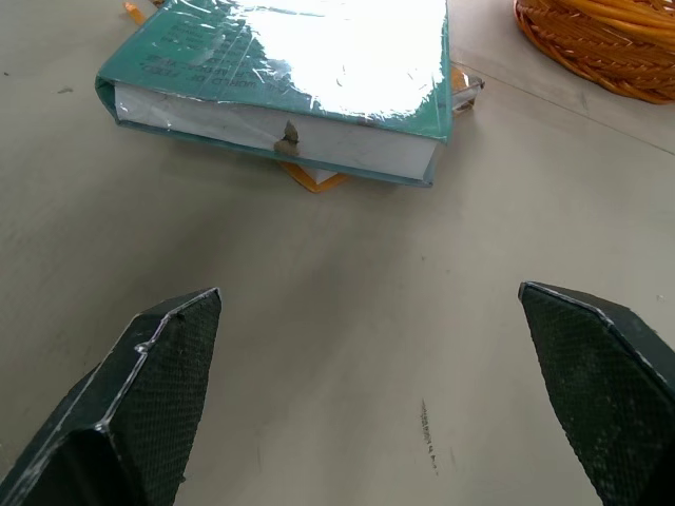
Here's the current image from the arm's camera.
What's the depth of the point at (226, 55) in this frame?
21 centimeters

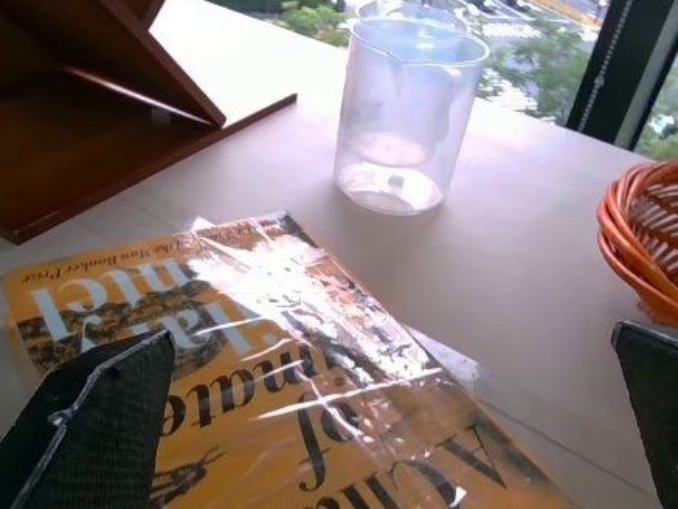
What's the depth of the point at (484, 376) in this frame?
30 centimeters

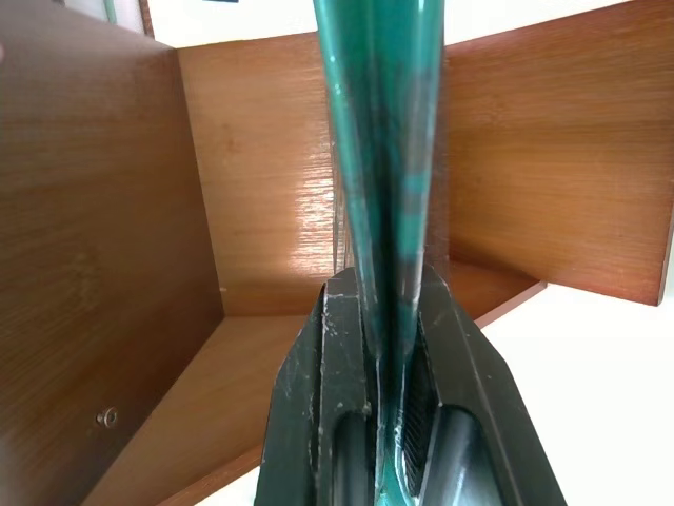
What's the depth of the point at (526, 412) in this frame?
6 centimeters

